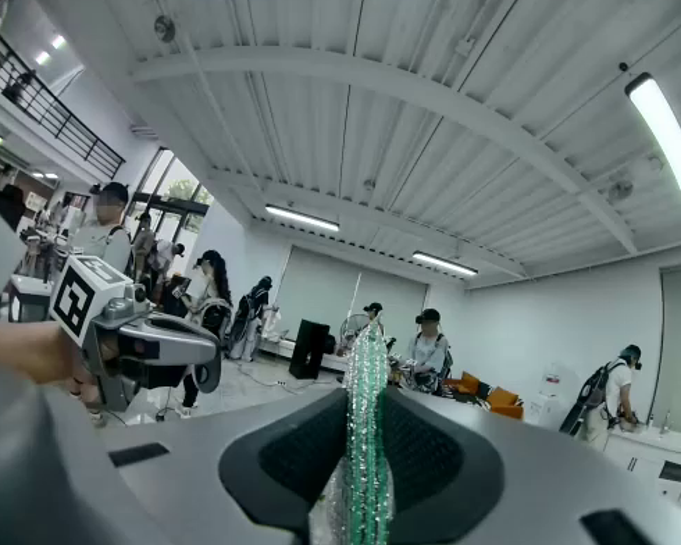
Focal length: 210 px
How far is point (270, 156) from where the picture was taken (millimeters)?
Roughly 2490 millimeters.
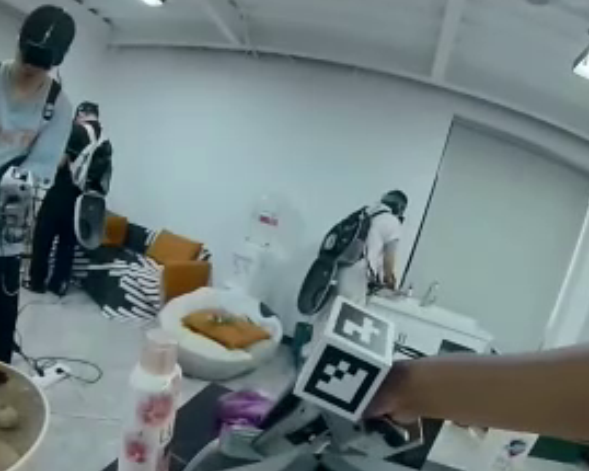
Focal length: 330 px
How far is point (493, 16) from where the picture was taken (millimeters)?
Roughly 1909 millimeters.
